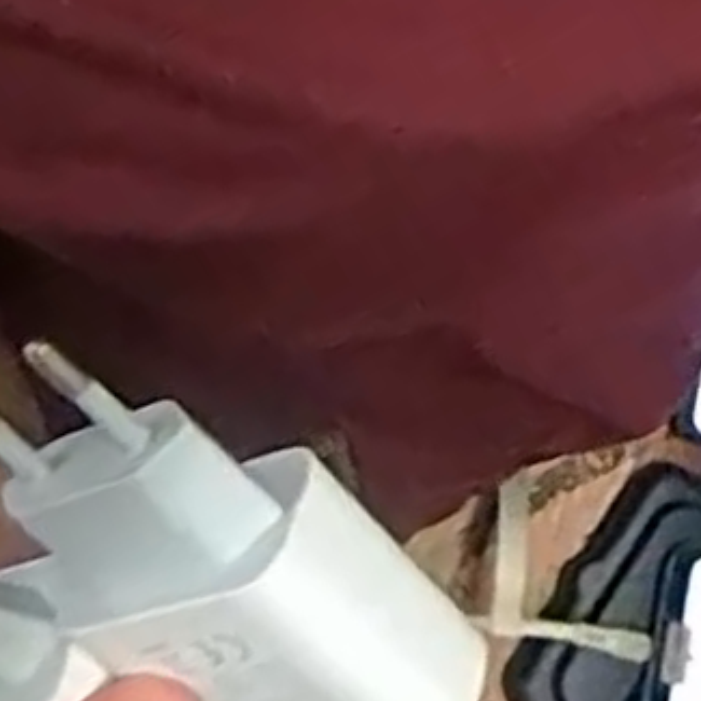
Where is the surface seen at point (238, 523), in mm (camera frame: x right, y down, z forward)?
(-14, 22, 178)

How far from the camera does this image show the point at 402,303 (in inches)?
9.66

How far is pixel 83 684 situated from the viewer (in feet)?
0.660

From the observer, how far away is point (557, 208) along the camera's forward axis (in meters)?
0.242

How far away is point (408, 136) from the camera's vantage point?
21.0 centimetres

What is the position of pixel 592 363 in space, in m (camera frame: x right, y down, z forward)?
(0.056, 0.003, 0.322)

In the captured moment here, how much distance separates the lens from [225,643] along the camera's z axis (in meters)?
0.185

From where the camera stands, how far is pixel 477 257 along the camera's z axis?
0.244 metres

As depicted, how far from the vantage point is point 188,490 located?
176 mm

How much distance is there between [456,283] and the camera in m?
0.249

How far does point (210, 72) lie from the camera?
19.9 centimetres
